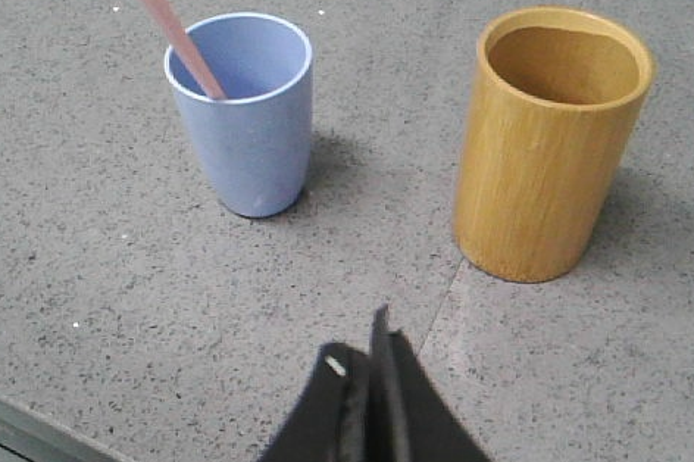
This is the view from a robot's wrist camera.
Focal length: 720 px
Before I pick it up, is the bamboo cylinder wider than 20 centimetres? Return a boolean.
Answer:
false
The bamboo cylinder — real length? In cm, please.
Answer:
14.8 centimetres
